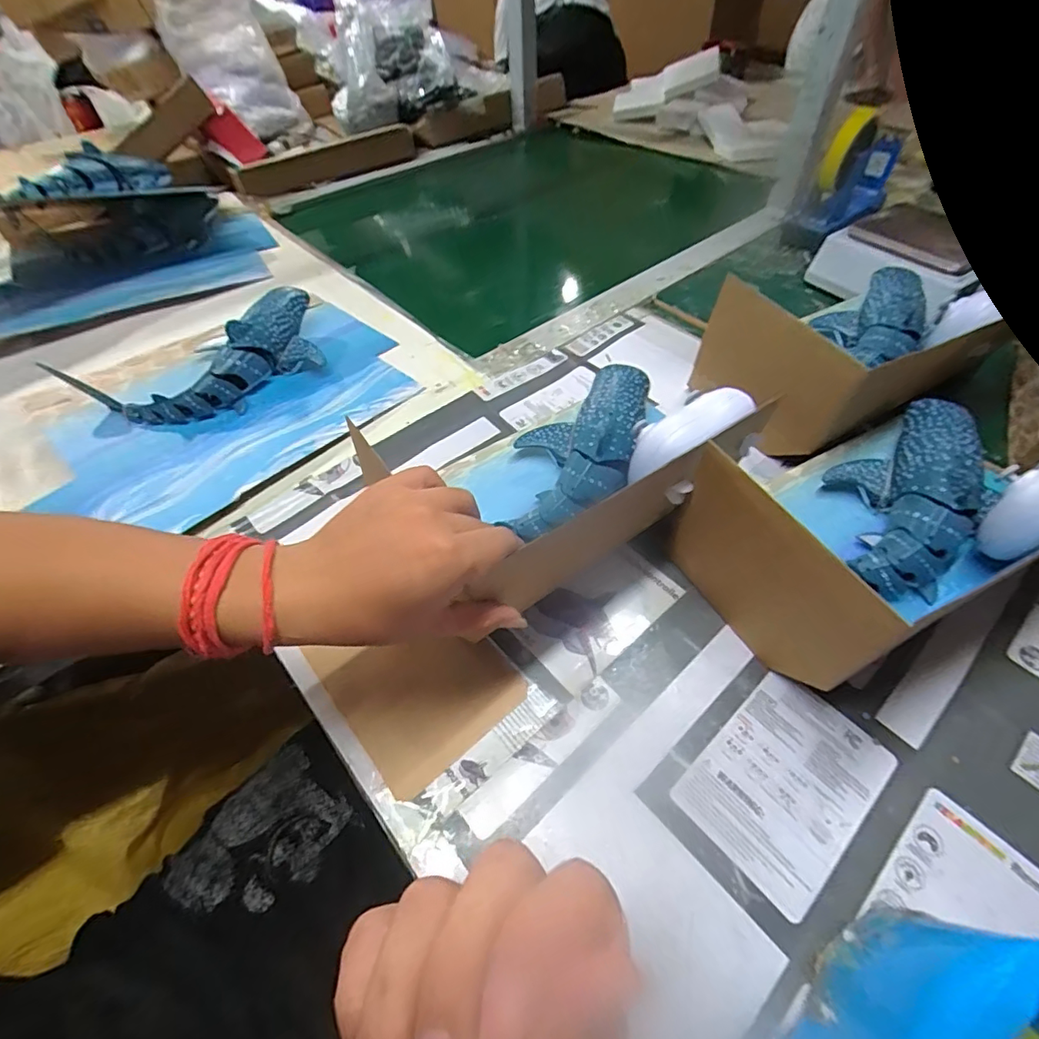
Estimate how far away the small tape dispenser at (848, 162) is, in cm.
76.6
